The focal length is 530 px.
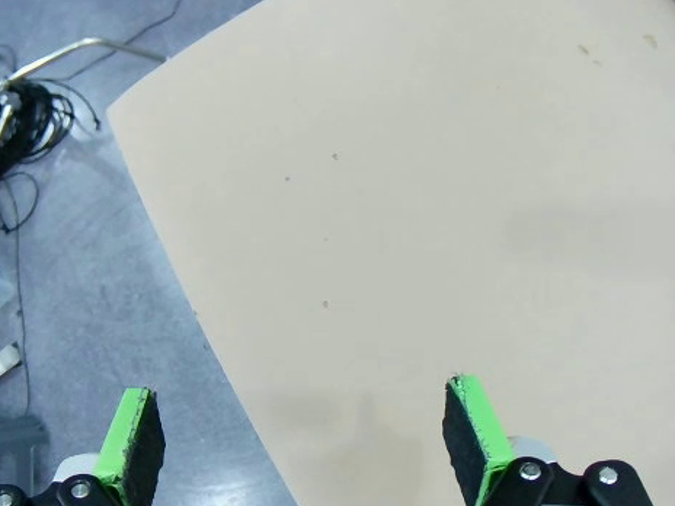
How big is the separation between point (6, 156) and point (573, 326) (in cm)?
174.6

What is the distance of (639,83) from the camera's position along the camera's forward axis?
314 millimetres

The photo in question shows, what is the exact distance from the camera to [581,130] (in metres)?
0.317

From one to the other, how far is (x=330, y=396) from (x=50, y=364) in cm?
137.7

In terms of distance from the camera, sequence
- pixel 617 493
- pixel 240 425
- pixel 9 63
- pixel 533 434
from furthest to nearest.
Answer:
pixel 9 63 → pixel 240 425 → pixel 533 434 → pixel 617 493

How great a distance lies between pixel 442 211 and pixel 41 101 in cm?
161.7

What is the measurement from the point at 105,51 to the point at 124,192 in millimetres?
536

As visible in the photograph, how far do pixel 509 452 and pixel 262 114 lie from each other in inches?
12.11

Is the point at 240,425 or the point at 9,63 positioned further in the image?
the point at 9,63

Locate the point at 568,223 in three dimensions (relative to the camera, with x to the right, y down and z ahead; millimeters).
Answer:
(144, -19, 308)

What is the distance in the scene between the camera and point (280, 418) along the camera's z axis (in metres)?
0.321

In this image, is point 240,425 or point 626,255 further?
point 240,425

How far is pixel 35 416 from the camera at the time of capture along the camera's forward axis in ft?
4.459

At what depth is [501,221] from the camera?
0.317m

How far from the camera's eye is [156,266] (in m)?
1.367

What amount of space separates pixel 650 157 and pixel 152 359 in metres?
1.280

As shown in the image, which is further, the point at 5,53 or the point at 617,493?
the point at 5,53

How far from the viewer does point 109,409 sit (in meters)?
1.318

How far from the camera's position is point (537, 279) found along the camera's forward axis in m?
0.306

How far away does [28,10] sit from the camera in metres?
1.669

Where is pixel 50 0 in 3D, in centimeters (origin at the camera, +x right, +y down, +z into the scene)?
(-109.0, -96.9, 164.9)

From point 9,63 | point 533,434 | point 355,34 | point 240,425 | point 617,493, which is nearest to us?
point 617,493

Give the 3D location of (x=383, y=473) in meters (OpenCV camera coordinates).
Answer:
(0.029, 0.134, 0.302)
